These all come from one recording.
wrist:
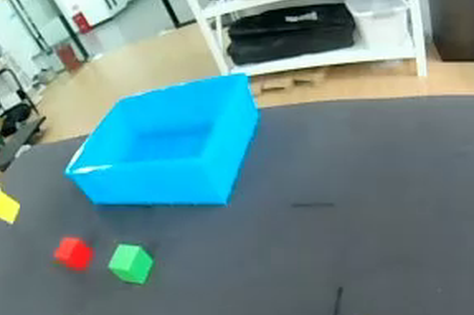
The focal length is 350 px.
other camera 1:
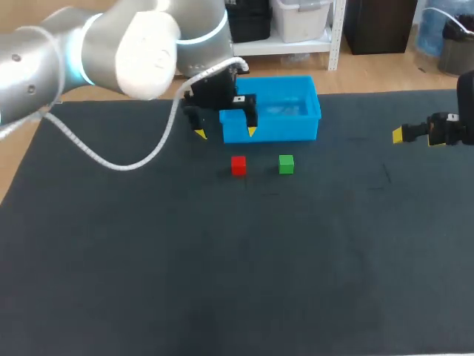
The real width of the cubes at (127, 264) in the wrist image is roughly 2 inches.
